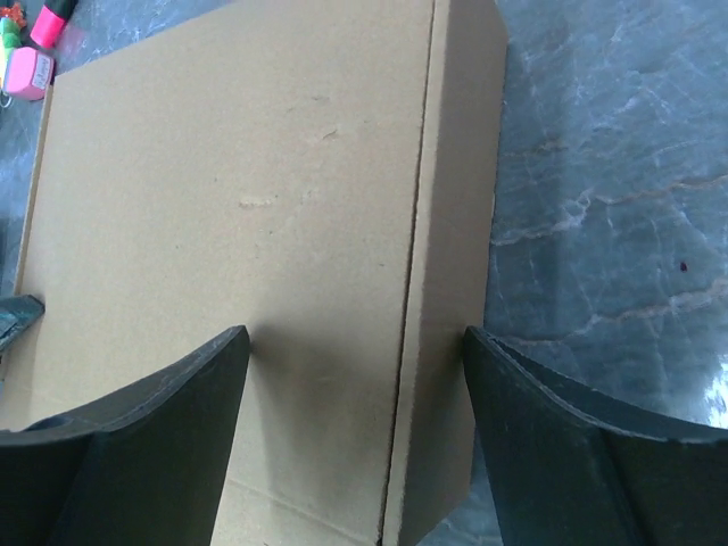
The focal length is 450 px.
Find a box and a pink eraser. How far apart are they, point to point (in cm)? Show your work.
Box: pixel (274, 167), depth ≈ 15.4 cm
Pink eraser: pixel (29, 73), depth ≈ 39.7 cm
Offset in the image plane ≈ 30.6 cm
Depth offset = 39.7 − 15.4 = 24.3 cm
Straight-line distance = √(offset in the image plane² + depth offset²) = √(30.6² + 24.3²) = 39.1 cm
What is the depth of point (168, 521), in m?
0.09
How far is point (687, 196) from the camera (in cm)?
14.1
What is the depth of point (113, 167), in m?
0.21
